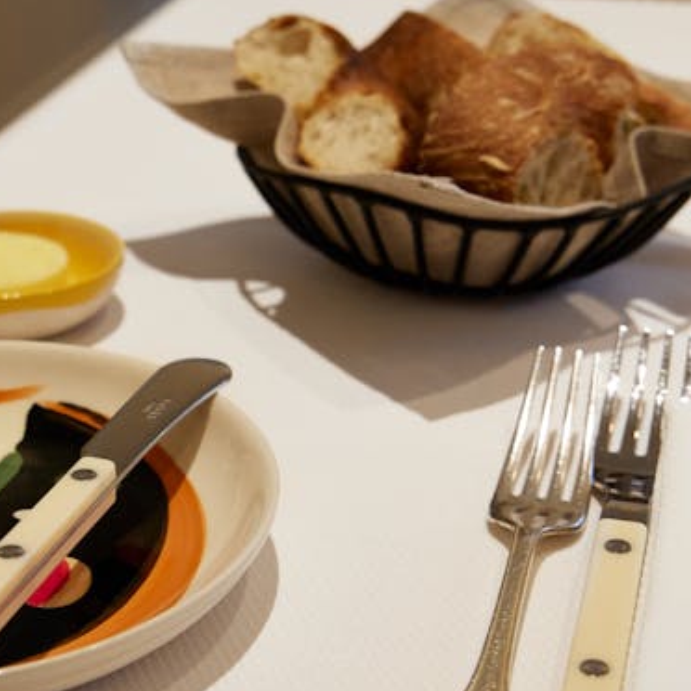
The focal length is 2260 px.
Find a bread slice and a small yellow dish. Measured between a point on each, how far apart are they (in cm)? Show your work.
Bread slice: at (383, 97), depth ≈ 90.2 cm
Small yellow dish: at (4, 273), depth ≈ 89.6 cm
Offset in the image plane ≈ 16.6 cm
Depth offset = 90.2 - 89.6 = 0.6 cm
Distance = √(offset in the image plane² + depth offset²) = √(16.6² + 0.6²) = 16.6 cm
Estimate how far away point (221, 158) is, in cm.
110.8
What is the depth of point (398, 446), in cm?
82.0
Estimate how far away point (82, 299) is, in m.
0.881
